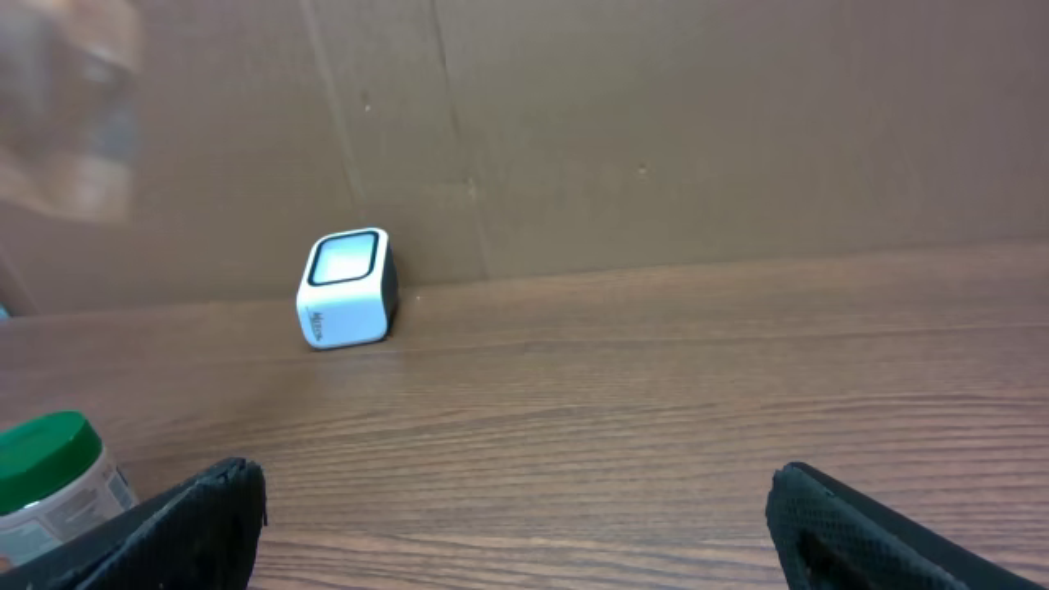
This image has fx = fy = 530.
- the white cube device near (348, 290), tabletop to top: 8.8cm.
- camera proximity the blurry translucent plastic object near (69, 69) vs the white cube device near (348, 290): The white cube device.
